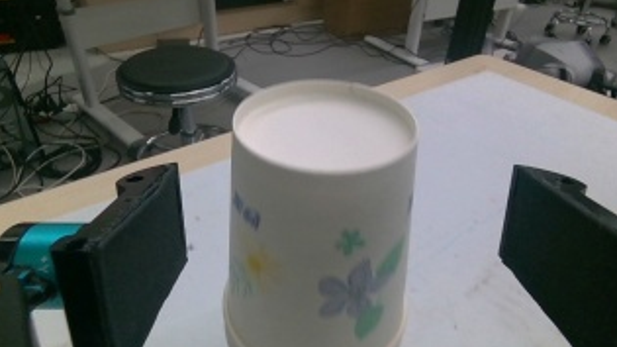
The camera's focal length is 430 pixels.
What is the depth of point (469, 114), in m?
0.516
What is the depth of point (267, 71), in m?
2.200
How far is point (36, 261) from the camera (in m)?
0.074
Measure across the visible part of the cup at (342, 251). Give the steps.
Physical size ~ 5.4 cm
Opposite edges: (230, 246), (407, 255)
Size in the image = sqrt((407 - 230)**2 + (255 - 246)**2) = 177 px
